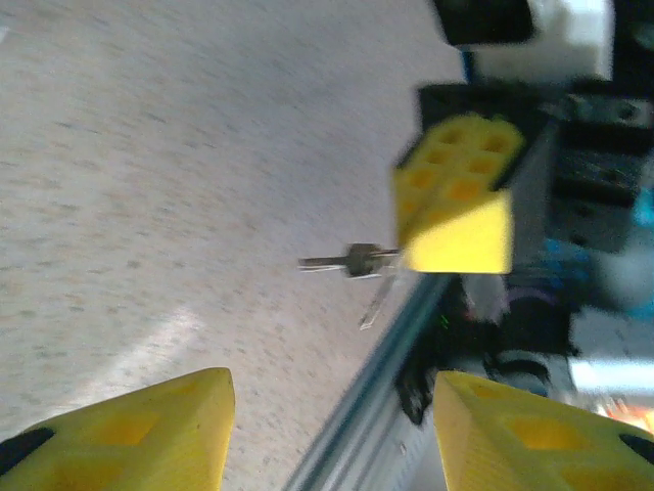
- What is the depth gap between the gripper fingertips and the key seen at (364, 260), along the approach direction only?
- Roughly 6.8 cm.
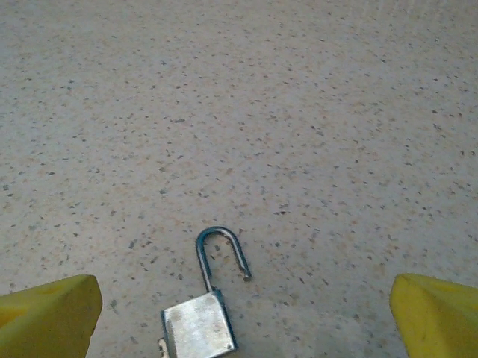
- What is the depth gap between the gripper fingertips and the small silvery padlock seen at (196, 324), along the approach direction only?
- Roughly 2.1 cm.
